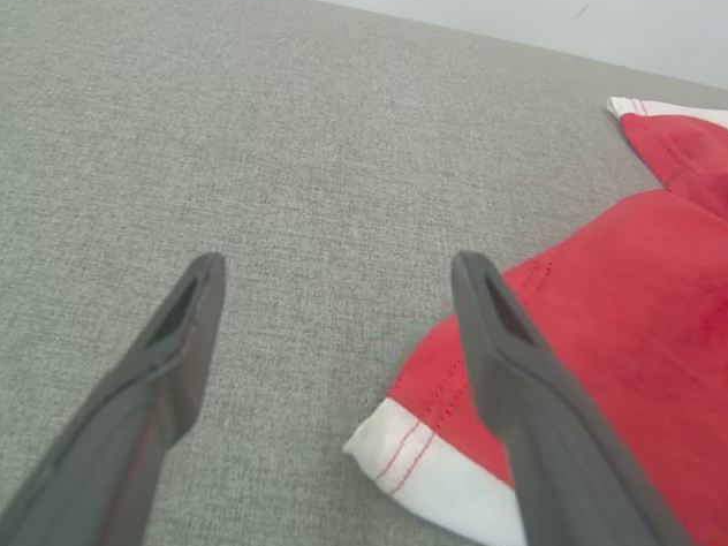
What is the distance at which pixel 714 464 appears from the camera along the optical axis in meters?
0.16

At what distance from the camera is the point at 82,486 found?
2.49 inches

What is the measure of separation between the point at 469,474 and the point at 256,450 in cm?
5.9

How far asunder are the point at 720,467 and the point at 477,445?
0.07 metres

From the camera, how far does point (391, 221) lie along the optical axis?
224mm

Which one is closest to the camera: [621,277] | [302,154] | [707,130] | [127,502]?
[127,502]

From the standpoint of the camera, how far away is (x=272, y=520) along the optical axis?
0.15 m

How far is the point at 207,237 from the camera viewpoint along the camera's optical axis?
198 mm

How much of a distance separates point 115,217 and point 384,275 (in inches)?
3.90

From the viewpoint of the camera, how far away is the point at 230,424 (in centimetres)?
15.9

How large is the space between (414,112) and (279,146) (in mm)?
83

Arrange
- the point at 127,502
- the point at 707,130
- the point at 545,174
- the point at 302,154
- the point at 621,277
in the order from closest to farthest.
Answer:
1. the point at 127,502
2. the point at 621,277
3. the point at 302,154
4. the point at 545,174
5. the point at 707,130

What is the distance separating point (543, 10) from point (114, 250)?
1.856ft

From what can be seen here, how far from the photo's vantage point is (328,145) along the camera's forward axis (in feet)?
0.82

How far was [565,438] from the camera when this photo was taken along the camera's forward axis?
2.89 inches

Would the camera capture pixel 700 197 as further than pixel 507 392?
Yes

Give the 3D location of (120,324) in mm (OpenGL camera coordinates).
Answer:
(-76, -16, -170)

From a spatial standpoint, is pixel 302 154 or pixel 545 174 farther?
pixel 545 174

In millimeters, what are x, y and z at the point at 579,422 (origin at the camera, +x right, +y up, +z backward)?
(28, -19, -74)

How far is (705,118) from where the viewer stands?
326 millimetres

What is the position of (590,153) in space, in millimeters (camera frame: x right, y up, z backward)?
(118, 63, -298)

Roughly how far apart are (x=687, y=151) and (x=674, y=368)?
6.33 inches

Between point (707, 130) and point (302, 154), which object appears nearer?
point (302, 154)
